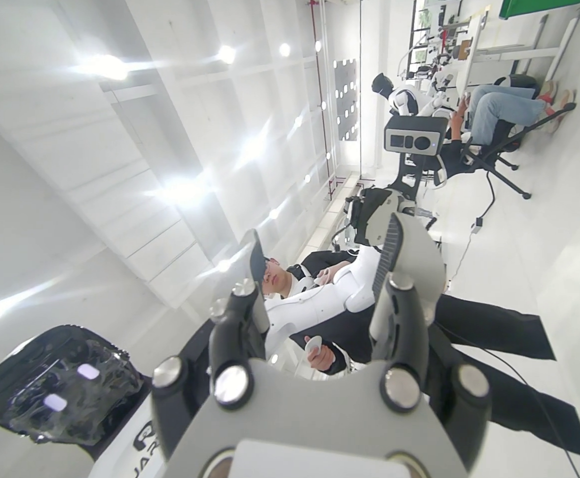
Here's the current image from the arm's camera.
d(the surface at (76, 84), the surface at (76, 352)) = 3.41 m
farther from lens, the surface at (434, 272) or the surface at (261, 151) = The surface at (261, 151)
depth at the surface at (505, 331) = 0.66 m
depth at the surface at (205, 160) = 3.64 m
distance camera to the surface at (76, 84) = 2.63 m
distance from camera to the surface at (128, 327) = 3.50 m
the surface at (76, 352) depth (from camera) = 0.49 m
